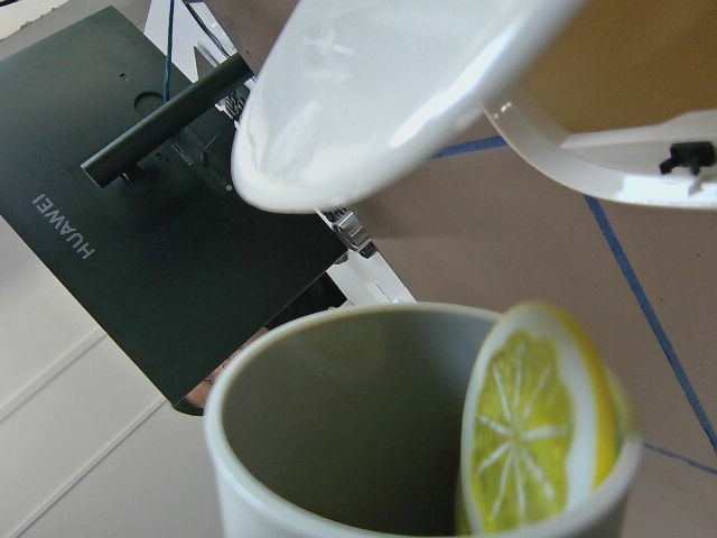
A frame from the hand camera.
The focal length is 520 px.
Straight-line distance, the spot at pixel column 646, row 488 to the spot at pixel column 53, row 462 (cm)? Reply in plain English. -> In the real scene, the spot at pixel column 646, row 488 and the spot at pixel column 53, row 462 are separated by 241.5 centimetres, point to point.
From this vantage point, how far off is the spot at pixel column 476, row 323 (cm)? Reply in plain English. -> Measured from the camera, the spot at pixel column 476, row 323 is 14.4 centimetres away.
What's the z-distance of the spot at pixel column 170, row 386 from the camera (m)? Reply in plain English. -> In this image, the depth of the spot at pixel column 170, row 386 is roughly 0.657 metres.
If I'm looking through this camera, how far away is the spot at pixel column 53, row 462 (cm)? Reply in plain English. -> From the lens, the spot at pixel column 53, row 462 is about 226.3 centimetres away.
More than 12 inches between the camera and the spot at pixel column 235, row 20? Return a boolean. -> True
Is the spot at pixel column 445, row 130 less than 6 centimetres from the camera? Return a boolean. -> False
